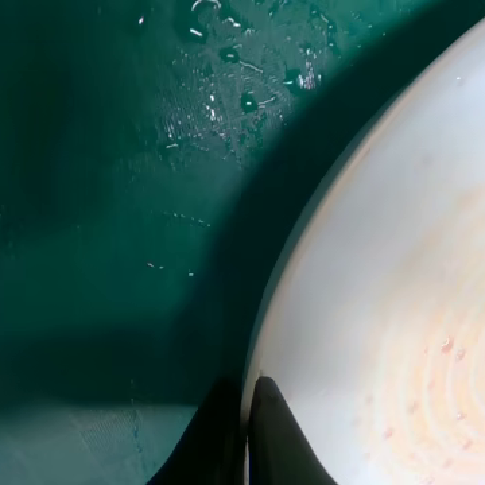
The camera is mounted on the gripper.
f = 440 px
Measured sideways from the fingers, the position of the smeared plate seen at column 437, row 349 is 4.9 cm to the right.
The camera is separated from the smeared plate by 10.7 cm.
